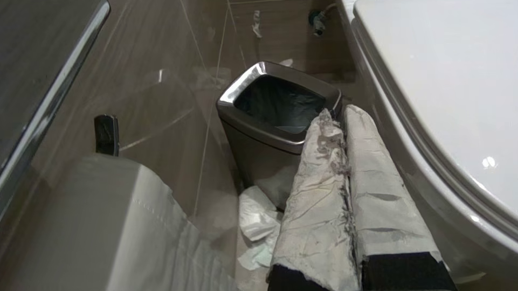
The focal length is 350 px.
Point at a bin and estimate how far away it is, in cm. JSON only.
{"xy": [271, 103], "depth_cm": 80.4}
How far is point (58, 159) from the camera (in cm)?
27.9
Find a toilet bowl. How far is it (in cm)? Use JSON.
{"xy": [503, 68], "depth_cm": 47.7}
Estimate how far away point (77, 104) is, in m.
0.31
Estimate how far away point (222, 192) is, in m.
0.74
